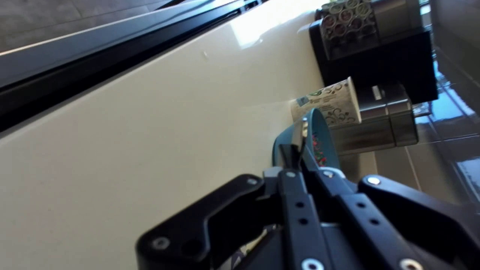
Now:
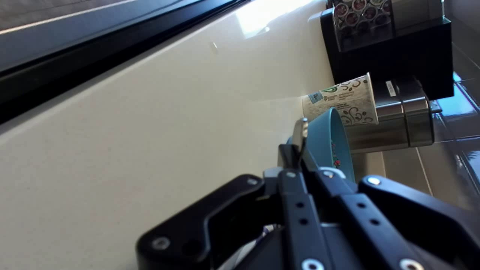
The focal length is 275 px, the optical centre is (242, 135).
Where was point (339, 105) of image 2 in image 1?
[324, 107]
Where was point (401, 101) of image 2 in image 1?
[386, 104]
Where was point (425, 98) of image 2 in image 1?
[407, 100]
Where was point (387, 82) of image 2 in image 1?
[374, 87]
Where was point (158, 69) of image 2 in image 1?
[160, 74]
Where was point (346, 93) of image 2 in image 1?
[329, 96]
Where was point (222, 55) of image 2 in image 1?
[214, 63]
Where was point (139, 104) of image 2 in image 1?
[145, 100]
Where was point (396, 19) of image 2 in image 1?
[381, 29]
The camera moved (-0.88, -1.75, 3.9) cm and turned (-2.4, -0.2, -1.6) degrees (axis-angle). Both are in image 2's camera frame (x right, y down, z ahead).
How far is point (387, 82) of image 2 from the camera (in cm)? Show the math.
Same point in image 1: (374, 87)
Lens distortion: small
Without the rotation = (374, 87) rotated by (2.4, 0.2, 1.6) degrees = (378, 79)
Disparity in x = 378 - 387 = -9 px, too small to triangulate
Depth by eye ≈ 75.1 cm
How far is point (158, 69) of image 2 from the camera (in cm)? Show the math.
Same point in image 1: (160, 74)
Lens distortion: small
Without the rotation = (160, 74) rotated by (2.4, 0.2, 1.6) degrees = (162, 60)
Disparity in y = 60 - 69 = -9 px, too small to triangulate
Depth by eye ≈ 17.6 cm
